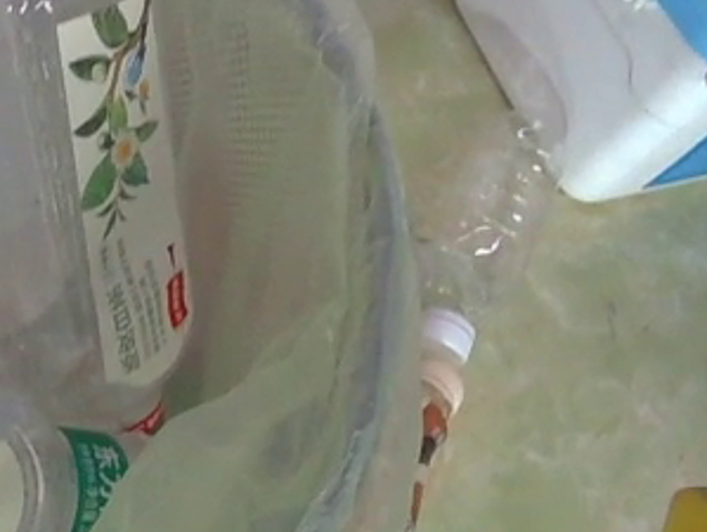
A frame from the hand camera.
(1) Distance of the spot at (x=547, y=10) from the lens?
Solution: 0.571 m.
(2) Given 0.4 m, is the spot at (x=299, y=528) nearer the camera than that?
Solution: Yes.
